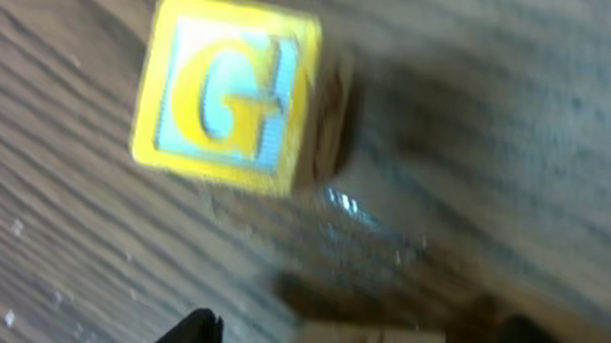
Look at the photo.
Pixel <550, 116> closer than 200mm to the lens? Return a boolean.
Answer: true
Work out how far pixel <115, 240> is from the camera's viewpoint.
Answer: approximately 128mm
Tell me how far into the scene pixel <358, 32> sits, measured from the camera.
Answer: approximately 111mm
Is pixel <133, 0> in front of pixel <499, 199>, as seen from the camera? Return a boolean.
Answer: false
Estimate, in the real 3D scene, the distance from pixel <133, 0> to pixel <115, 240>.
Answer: approximately 57mm
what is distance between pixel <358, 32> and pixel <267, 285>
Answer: approximately 61mm
